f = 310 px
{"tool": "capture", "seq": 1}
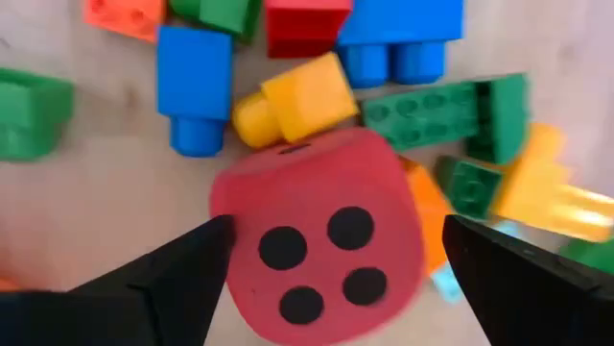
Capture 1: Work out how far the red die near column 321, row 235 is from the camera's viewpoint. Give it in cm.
10.8 cm

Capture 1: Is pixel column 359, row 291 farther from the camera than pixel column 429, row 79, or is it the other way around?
Pixel column 429, row 79

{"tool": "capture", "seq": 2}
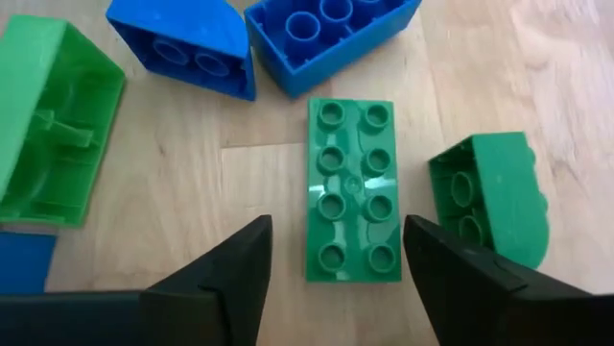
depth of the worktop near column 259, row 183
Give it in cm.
12.0 cm

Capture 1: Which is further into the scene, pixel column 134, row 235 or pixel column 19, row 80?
Pixel column 134, row 235

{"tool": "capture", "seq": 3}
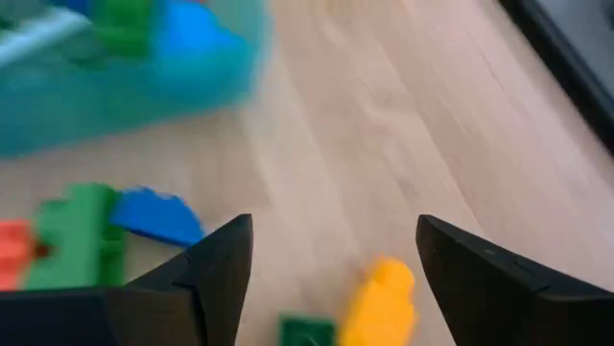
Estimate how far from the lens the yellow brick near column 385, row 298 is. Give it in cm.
16.6 cm

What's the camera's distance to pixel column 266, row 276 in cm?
18.9 cm

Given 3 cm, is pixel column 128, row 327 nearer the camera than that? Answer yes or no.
No

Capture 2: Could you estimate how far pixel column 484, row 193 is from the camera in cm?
9.4 cm

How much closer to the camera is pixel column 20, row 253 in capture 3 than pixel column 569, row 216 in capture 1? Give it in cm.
4.4 cm

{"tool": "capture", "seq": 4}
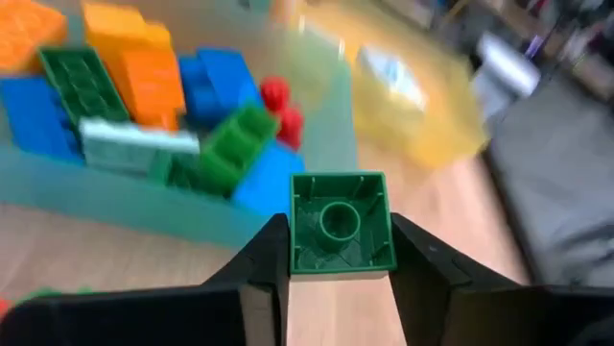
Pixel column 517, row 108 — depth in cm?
333.0 cm

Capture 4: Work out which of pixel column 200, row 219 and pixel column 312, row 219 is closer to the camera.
Pixel column 312, row 219

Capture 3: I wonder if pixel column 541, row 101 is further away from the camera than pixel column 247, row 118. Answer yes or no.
Yes

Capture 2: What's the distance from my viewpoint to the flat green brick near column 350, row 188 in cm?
10.4 cm

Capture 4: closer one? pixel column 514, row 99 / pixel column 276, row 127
Pixel column 276, row 127

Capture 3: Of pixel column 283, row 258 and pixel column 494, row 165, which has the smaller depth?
Pixel column 283, row 258

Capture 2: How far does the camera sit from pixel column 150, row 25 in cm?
9.9 cm

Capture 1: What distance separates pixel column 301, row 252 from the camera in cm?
10.8 cm

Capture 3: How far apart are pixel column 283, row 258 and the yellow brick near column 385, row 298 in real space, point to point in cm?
6.5 cm

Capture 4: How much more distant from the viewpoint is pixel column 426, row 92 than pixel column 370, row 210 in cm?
34.9 cm

